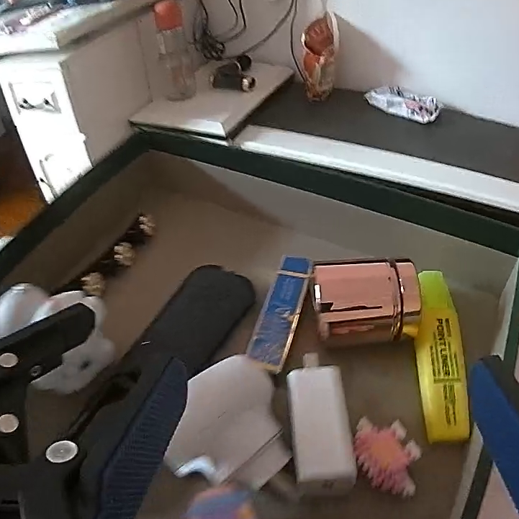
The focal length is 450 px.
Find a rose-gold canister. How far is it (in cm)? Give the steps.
Position in the image: (363, 301)
Endpoints: (313, 305), (419, 298)
Size in the image = sqrt((419 - 313)^2 + (305 - 298)^2) = 106 px
Actual size: about 5.4 cm
Distance from the camera = focal length * actual size / size in the image = 450 * 5.4 / 106 = 22.9 cm
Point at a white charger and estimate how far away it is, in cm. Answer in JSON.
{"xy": [323, 460], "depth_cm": 16.0}
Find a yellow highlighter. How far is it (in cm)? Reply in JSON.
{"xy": [439, 333], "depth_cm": 23.1}
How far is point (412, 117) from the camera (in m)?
1.060
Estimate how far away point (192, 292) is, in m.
0.251
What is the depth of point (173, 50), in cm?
97.6
